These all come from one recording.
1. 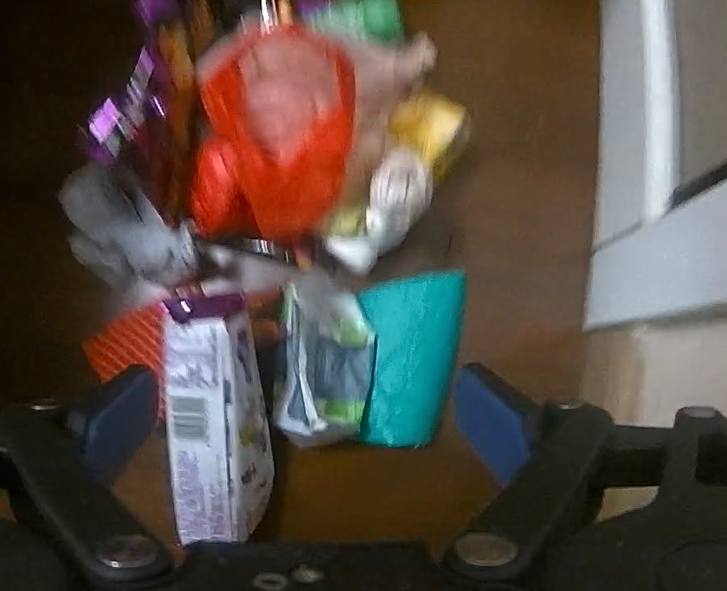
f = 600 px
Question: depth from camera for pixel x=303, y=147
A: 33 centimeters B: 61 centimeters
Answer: A

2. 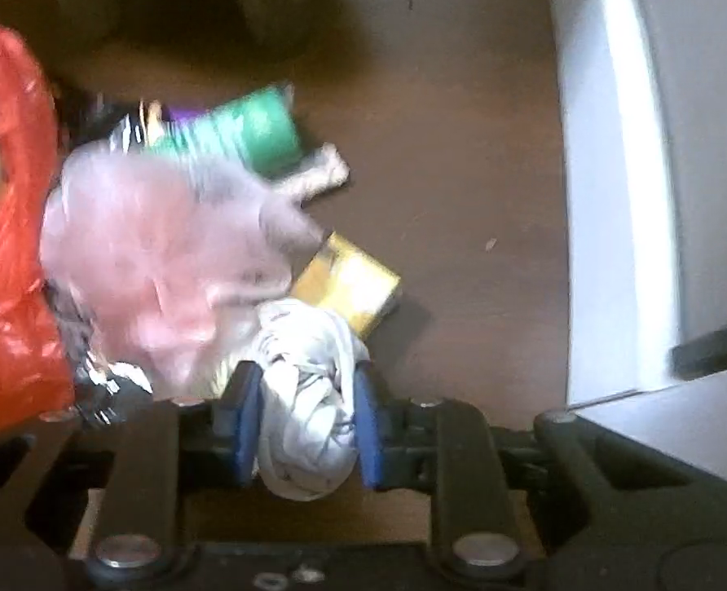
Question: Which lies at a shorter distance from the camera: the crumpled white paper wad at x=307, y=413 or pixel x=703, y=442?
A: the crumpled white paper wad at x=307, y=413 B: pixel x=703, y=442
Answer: A

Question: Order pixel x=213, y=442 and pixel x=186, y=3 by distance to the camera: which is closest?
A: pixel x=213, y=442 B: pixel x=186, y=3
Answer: A

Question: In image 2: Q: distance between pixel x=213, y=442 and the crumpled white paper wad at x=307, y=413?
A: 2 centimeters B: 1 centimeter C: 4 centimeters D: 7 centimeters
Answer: C

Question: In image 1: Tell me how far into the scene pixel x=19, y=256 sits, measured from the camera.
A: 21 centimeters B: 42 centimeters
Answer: B

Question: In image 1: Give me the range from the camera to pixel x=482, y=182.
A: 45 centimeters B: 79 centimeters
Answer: A

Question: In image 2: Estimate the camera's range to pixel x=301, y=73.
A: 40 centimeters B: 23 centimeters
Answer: A

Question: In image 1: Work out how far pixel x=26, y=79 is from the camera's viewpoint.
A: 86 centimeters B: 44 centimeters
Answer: B

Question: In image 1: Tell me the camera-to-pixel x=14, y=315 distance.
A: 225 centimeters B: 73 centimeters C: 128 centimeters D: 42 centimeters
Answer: D

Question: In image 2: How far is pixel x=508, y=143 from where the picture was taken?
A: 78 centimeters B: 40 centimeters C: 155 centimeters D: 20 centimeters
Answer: B

